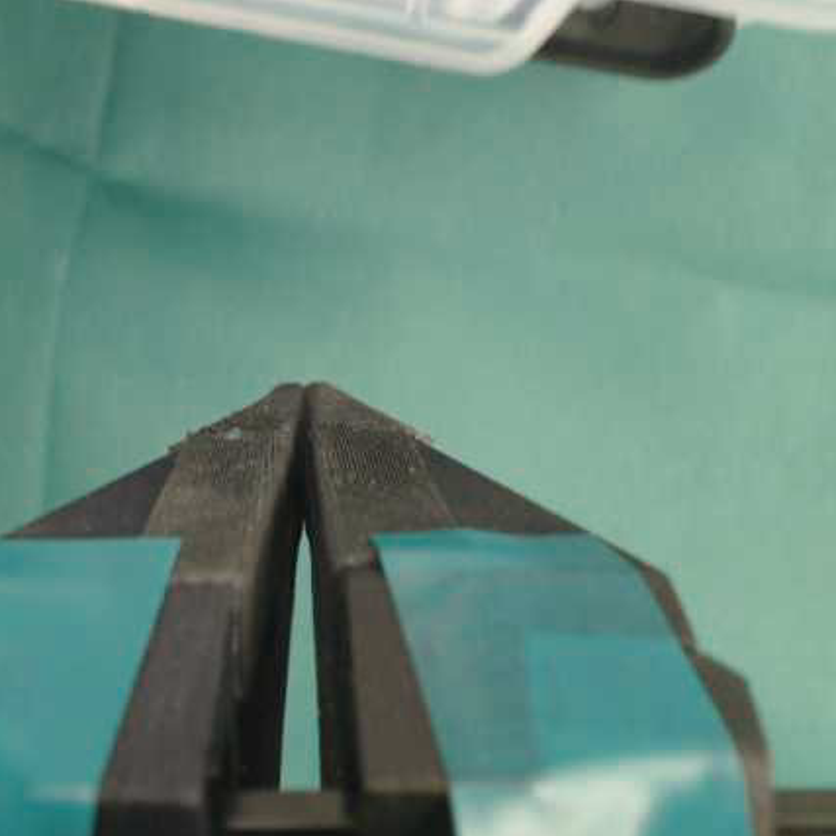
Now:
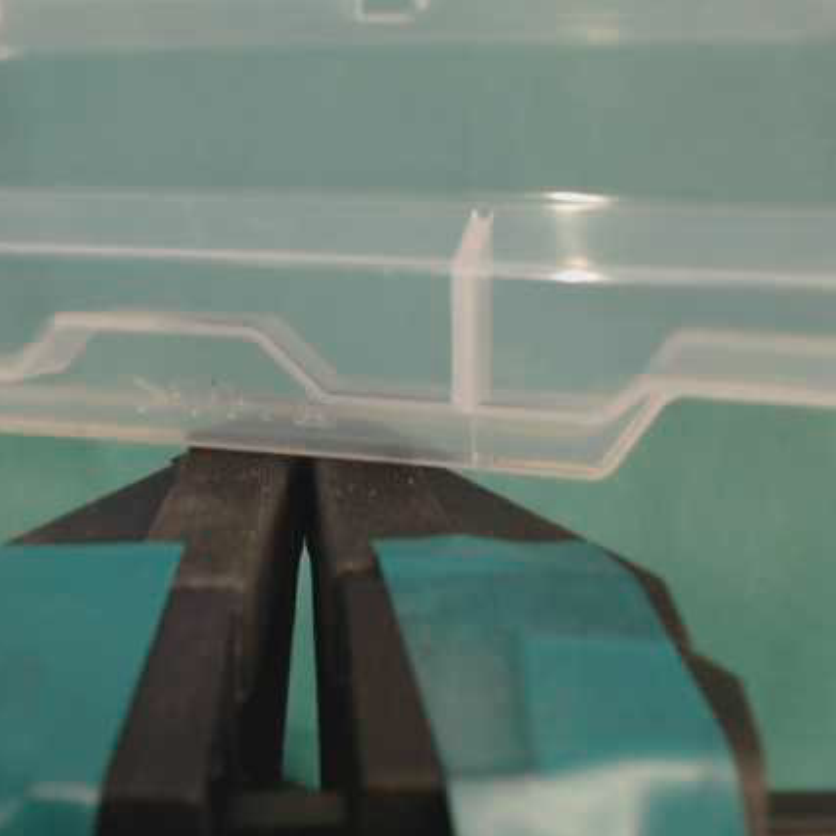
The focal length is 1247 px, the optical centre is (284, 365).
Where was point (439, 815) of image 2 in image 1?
on the gripper
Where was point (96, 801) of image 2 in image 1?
on the gripper
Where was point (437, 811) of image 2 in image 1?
on the gripper
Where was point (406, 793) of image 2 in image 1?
on the gripper
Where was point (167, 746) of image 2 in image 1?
on the gripper
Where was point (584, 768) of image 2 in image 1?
on the gripper
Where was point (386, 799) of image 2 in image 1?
on the gripper
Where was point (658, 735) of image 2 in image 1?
on the gripper
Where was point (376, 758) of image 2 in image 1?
on the gripper
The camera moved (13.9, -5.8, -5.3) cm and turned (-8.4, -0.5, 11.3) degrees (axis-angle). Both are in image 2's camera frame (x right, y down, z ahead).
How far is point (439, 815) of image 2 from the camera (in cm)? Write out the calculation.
In image 1: it moves with the camera, so can't triangulate
Estimated depth: about 6.5 cm
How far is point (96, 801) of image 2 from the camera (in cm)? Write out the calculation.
In image 1: it moves with the camera, so can't triangulate
Estimated depth: about 6.3 cm
